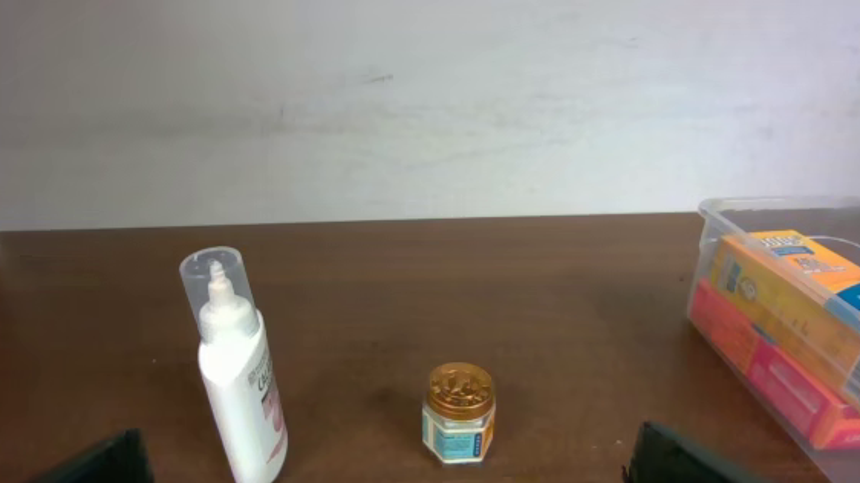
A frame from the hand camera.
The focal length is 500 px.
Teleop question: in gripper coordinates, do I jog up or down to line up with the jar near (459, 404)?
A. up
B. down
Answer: B
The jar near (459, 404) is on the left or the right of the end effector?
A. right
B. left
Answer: A
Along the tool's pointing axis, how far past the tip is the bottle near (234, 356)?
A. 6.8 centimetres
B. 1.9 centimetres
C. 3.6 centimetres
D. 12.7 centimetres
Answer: D
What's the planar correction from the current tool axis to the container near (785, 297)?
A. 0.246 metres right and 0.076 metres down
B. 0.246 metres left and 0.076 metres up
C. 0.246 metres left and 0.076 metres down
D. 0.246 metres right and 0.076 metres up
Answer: A
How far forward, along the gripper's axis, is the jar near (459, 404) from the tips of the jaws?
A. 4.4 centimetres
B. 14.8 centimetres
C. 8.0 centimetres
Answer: B
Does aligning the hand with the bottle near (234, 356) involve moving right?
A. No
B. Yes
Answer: A
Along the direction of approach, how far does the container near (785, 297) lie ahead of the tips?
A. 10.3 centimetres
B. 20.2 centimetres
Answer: B
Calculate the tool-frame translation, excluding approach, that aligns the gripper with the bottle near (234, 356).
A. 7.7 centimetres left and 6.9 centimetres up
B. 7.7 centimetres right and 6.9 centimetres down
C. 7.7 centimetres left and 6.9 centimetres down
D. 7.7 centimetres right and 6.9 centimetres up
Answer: C
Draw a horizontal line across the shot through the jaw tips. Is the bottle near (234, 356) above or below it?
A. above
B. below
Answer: A
